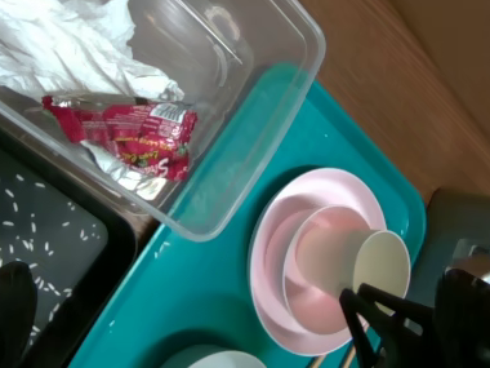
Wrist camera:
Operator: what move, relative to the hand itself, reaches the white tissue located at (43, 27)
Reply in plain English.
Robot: Seen from the gripper's frame, the fingertips reach the white tissue located at (43, 27) by moving 12.7 cm to the left, 1.6 cm up and 20.5 cm forward.
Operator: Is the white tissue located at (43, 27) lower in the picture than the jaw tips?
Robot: No.
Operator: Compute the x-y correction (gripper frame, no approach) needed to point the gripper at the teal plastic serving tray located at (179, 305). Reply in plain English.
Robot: To center the teal plastic serving tray located at (179, 305) on the tool axis, the gripper moves 4.9 cm to the left and 21.8 cm down.
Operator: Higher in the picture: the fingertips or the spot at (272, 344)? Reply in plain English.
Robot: The fingertips are higher in the picture.
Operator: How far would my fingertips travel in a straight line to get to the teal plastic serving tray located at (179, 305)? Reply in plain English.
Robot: The teal plastic serving tray sits 29.3 cm from the gripper's fingertips.
